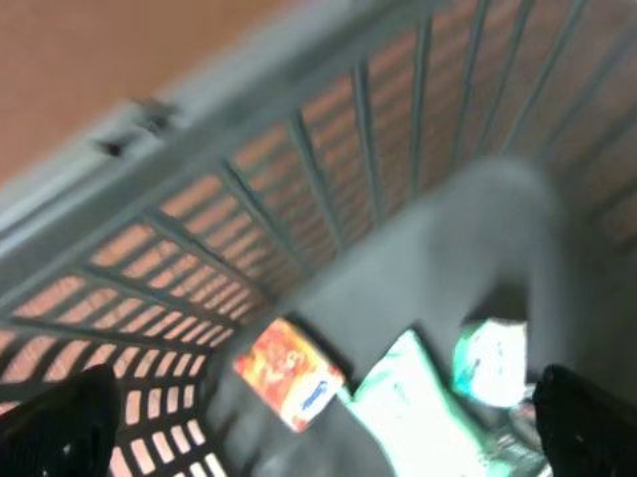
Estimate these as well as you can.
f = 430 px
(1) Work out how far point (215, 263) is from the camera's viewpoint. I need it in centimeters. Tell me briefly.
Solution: Maybe 24.3 centimeters.
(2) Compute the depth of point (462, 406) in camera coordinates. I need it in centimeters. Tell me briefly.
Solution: 32.7 centimeters or so.
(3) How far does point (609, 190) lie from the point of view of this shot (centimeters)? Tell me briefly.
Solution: I'd estimate 31.5 centimeters.
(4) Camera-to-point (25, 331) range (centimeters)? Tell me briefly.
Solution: Its depth is about 18.2 centimeters.
